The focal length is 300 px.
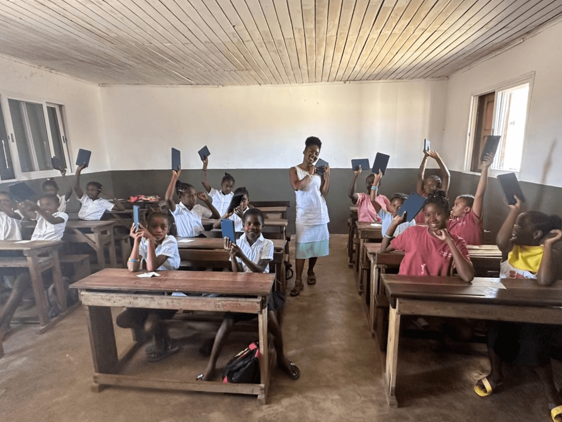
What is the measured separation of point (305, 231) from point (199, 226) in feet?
4.33

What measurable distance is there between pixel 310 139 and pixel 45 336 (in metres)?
3.25

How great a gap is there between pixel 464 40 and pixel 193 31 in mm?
3166

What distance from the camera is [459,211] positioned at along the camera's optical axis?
272 centimetres

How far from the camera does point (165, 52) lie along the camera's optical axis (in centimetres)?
402

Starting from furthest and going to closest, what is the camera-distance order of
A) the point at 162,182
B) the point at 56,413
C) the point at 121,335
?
1. the point at 162,182
2. the point at 121,335
3. the point at 56,413

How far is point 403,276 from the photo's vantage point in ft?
6.74

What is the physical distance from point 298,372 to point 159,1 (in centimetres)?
322

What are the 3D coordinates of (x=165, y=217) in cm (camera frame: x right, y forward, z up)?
(-96, 251, -5)

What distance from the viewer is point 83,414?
6.46ft

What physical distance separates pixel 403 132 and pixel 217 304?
5.18 metres

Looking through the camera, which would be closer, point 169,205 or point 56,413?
point 56,413

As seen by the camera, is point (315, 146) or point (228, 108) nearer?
point (315, 146)

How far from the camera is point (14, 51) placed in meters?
3.92

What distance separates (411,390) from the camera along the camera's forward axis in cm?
210

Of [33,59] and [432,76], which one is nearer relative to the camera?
[33,59]

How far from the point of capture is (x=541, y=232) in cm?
198

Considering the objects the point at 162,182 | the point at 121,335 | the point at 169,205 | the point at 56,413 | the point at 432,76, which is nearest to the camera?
the point at 56,413

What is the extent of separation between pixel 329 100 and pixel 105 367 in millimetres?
5372

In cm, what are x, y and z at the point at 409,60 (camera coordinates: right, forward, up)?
(191, 440, 222)

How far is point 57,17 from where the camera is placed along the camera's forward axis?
113 inches

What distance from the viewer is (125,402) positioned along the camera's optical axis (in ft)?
6.74

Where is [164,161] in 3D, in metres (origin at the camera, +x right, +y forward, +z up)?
(-2.45, 6.38, 1.03)
